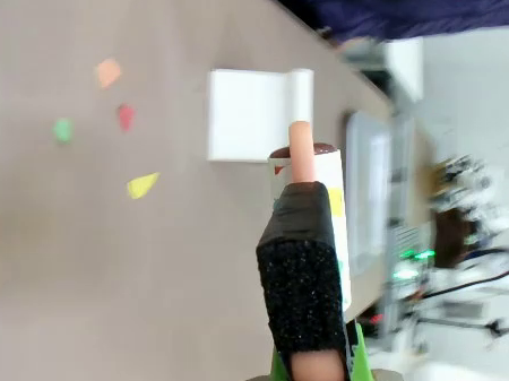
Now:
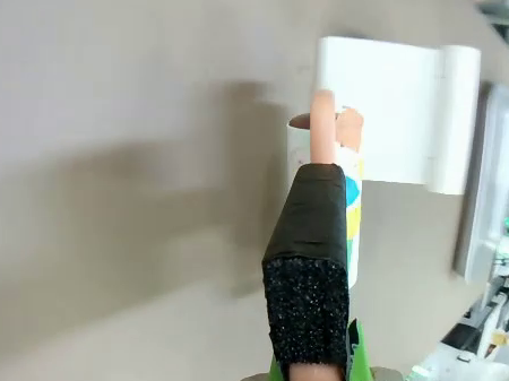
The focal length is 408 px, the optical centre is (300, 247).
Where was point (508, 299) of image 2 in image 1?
[415, 322]
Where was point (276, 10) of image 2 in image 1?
[181, 55]
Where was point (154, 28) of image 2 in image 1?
[116, 62]
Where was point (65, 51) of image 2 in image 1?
[73, 68]
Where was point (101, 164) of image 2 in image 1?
[87, 133]
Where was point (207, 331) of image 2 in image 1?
[143, 258]
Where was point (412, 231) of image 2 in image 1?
hidden
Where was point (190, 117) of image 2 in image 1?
[134, 114]
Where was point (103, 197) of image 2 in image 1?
[87, 152]
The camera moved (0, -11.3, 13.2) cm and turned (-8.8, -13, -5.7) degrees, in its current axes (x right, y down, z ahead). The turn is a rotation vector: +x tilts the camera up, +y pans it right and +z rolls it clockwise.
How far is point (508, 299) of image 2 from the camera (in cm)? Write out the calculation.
Match in image 1: (415, 322)
Lens distortion: too large to triangulate
Depth ≈ 241.6 cm
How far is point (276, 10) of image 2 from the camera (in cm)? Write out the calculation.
Match in image 1: (181, 55)
Lens distortion: too large to triangulate
Depth ≈ 22.3 cm
